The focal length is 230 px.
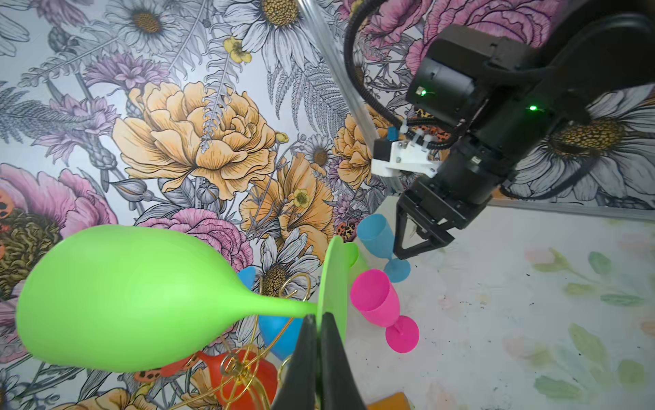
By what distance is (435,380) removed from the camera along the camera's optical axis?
426 millimetres

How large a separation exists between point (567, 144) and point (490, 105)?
47.2cm

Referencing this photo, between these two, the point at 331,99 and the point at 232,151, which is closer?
the point at 232,151

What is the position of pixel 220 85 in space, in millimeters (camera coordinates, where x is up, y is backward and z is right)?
(270, -586, -255)

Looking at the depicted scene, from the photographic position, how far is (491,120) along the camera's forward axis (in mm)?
212

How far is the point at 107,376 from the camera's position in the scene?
1.649 ft

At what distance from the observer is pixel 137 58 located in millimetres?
495

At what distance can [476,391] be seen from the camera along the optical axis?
38.5 cm

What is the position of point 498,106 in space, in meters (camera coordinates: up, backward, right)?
(0.077, -0.207, 0.160)

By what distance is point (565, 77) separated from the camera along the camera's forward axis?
0.154 meters

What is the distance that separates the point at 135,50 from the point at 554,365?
94.2 centimetres

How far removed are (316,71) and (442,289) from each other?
67.9cm

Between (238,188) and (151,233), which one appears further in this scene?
(238,188)

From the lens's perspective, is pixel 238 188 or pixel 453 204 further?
pixel 238 188

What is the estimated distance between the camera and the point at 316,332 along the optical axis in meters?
0.083

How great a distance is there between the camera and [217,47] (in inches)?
22.69

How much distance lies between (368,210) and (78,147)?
817 millimetres

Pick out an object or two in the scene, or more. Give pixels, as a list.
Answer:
- green wine glass [123, 298]
